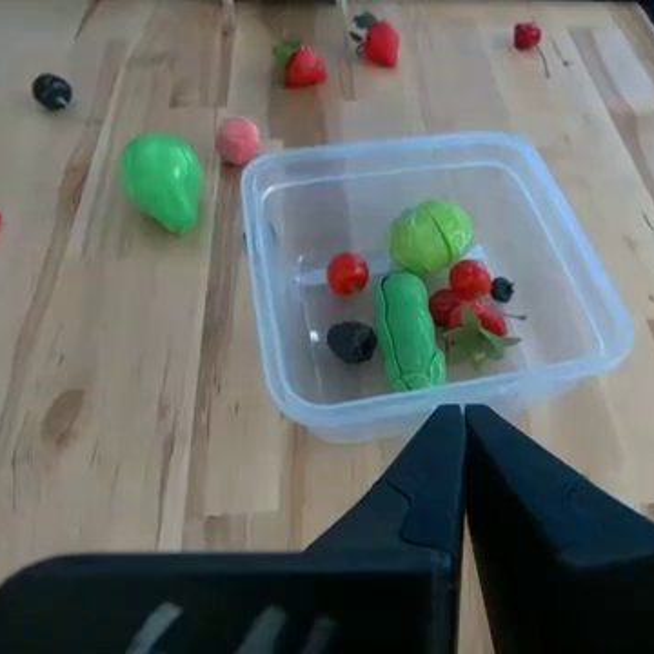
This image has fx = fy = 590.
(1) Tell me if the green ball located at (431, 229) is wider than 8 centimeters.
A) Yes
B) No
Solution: B) No
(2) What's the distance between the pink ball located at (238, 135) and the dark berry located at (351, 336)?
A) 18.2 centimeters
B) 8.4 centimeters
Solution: A) 18.2 centimeters
